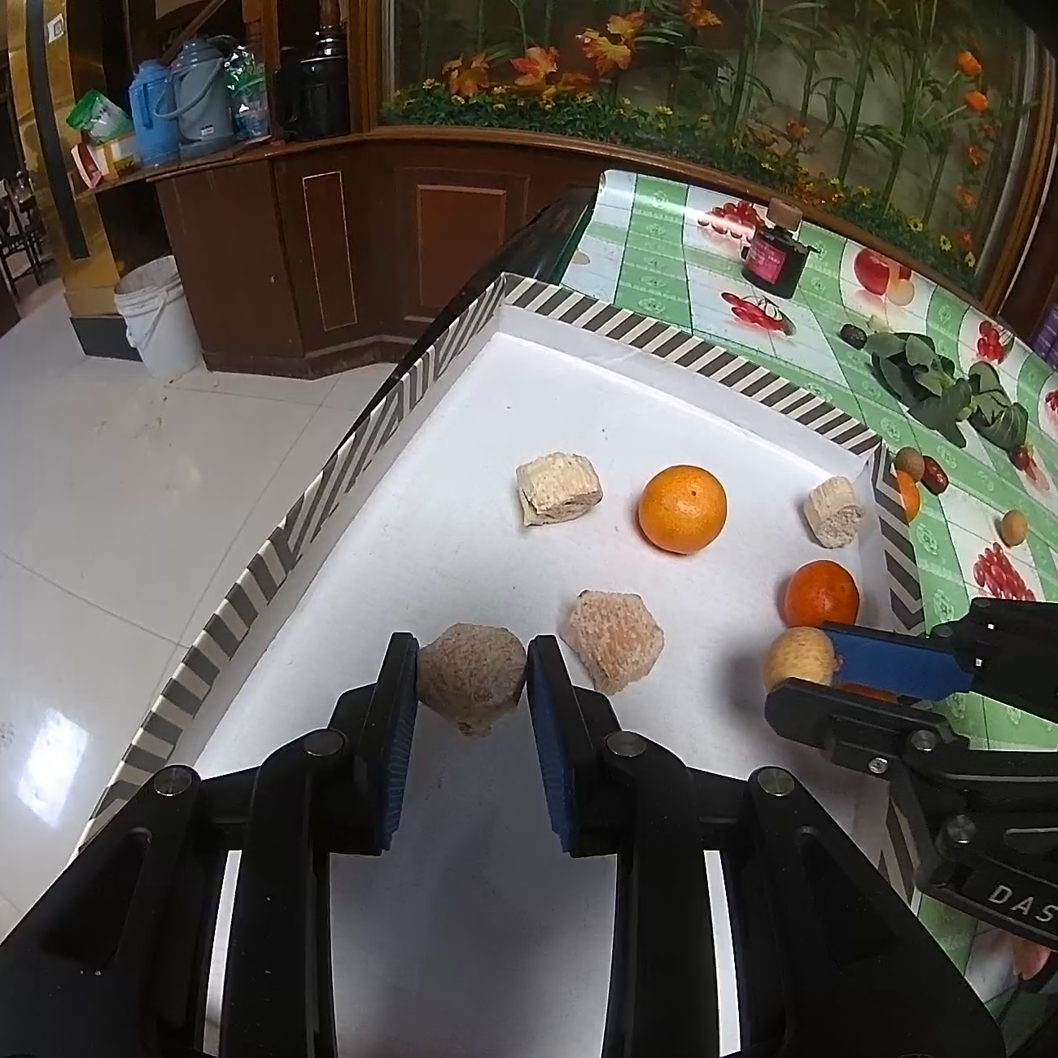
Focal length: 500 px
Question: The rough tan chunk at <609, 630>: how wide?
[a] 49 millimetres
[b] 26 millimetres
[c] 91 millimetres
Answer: b

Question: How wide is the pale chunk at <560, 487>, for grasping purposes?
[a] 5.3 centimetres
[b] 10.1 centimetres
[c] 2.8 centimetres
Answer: c

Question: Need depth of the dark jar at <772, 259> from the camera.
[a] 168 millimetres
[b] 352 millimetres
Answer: b

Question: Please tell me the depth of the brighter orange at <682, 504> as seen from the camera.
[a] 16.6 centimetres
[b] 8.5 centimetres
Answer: a

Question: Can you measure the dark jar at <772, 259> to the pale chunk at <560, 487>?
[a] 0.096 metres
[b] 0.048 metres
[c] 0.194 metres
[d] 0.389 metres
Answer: d

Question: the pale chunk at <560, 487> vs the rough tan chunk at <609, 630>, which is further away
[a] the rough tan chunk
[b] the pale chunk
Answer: b

